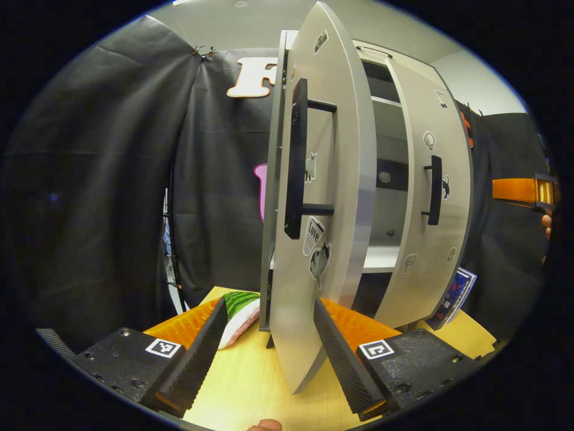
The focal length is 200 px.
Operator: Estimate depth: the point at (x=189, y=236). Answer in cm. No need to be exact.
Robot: Its depth is about 68 centimeters.
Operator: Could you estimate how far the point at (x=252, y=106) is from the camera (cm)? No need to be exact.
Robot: The point at (x=252, y=106) sits about 63 centimeters away.
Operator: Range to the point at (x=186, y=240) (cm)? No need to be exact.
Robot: The depth is 68 centimeters.
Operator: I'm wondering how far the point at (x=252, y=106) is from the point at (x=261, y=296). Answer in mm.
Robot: About 736 millimeters apart.
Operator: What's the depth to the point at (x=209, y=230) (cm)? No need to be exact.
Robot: Its depth is about 73 centimeters.
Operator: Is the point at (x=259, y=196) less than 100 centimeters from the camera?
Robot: Yes.
